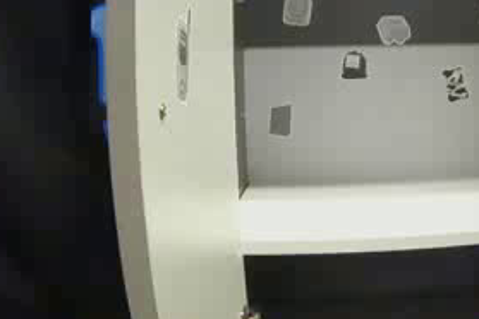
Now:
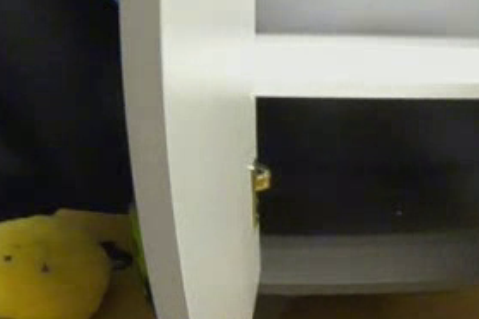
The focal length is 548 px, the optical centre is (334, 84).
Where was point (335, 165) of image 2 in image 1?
[322, 306]
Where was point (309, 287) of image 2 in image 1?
out of view
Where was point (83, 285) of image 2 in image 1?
out of view
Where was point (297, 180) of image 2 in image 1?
out of view
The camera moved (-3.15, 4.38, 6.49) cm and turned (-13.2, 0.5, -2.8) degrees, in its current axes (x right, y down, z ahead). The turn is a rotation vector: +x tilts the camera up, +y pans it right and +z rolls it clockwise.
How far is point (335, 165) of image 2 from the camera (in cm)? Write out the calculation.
Same point in image 1: (322, 306)
Lens distortion: too large to triangulate
Depth by eye ≈ 69.4 cm
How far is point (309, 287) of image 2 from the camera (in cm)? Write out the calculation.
Same point in image 1: out of view, so can't triangulate
Depth by eye ≈ 44.1 cm
